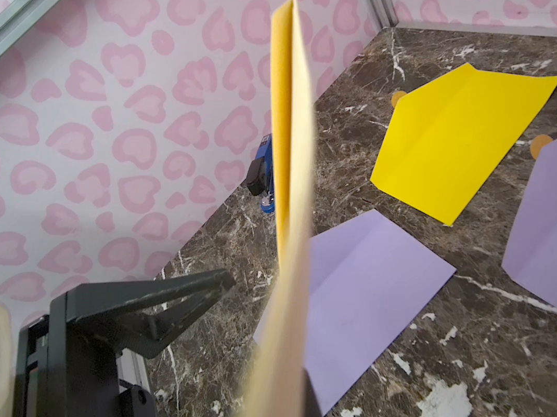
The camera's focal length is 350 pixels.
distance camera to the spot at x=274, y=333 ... 0.075 m
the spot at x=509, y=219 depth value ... 0.356 m
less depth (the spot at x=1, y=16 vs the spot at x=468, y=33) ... the spot at x=1, y=16
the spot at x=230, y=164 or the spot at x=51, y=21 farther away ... the spot at x=230, y=164
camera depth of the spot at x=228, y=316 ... 0.507 m
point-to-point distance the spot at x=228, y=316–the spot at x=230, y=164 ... 0.295 m
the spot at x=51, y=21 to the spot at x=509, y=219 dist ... 0.623 m
